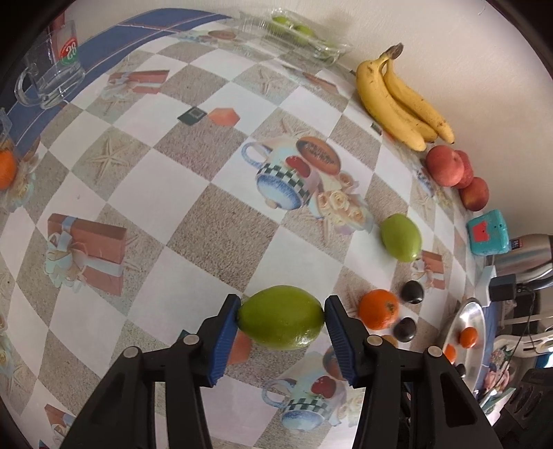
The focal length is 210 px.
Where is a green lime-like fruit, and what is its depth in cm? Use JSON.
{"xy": [281, 317], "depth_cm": 10.1}
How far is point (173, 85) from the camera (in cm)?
16.4
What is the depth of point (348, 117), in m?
0.234
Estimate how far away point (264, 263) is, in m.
0.159
